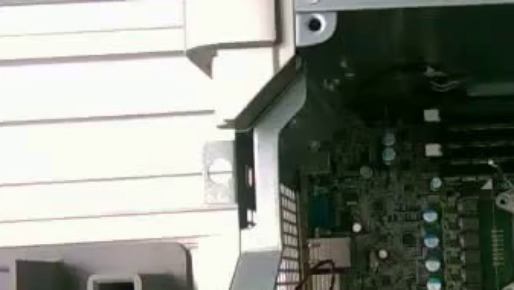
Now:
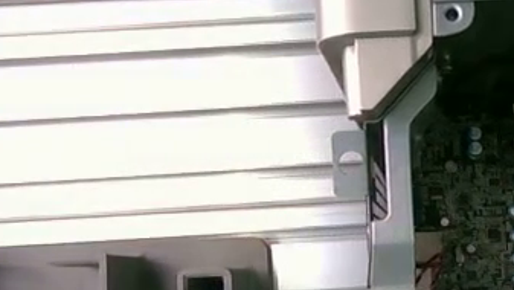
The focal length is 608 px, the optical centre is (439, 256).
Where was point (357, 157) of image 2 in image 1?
[227, 166]
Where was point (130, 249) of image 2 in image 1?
[48, 254]
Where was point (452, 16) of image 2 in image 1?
[315, 26]
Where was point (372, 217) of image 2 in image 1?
[247, 225]
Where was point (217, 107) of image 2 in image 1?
[137, 112]
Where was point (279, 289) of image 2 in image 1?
out of view
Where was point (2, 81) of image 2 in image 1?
out of view
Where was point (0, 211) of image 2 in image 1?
out of view
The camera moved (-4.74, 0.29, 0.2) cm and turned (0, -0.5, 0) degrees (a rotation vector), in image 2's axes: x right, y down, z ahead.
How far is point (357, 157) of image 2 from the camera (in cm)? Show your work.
Match in image 1: (227, 166)
Lens distortion: small
Corrected for the turn = (227, 166) rotated by (0, 0.5, 0) degrees = (233, 166)
Shift in x = 233 − 357 = -124 px
Pixels from centre = 233 − 439 = -206 px
Depth = (focal length × move right − pixels from centre × move ahead) / shift = (608 × (-4.74) − (-206) × 0.2) / (-124) = (-2881.92 − (-41.2)) / (-124) = -2840.72 / (-124) = 22.9 cm
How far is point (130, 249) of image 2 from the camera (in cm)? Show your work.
Match in image 1: (48, 254)
Lens distortion: small
Corrected for the turn = (48, 254) rotated by (0, 0.5, 0) degrees = (55, 254)
Shift in x = 55 − 130 = -75 px
Pixels from centre = 55 − 439 = -384 px
Depth = (focal length × move right − pixels from centre × move ahead) / shift = (608 × (-4.74) − (-384) × 0.2) / (-75) = (-2881.92 − (-76.8)) / (-75) = -2805.12 / (-75) = 37.4 cm
